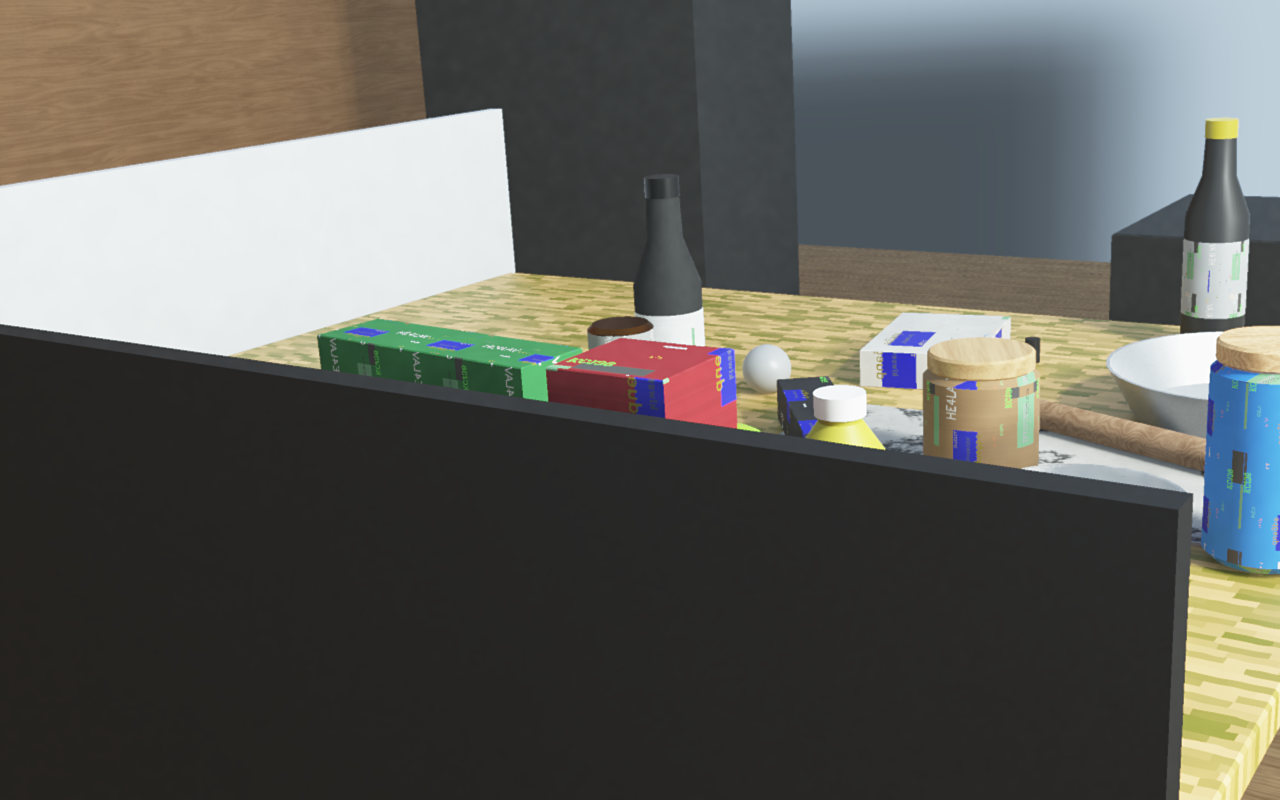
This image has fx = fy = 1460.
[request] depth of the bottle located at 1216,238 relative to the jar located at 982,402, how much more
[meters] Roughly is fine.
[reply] 0.3 m farther.
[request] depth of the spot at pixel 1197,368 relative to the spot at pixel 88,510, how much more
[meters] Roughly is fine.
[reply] 0.4 m farther.
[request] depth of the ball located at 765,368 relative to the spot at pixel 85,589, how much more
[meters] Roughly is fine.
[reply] 0.4 m farther.
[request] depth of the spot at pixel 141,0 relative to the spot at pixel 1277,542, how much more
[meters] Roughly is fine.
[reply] 2.8 m farther.
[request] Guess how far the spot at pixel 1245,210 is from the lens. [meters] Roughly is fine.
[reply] The spot at pixel 1245,210 sits about 1.4 m away.
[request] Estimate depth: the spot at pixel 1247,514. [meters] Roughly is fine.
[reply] The camera is 0.9 m from the spot at pixel 1247,514.
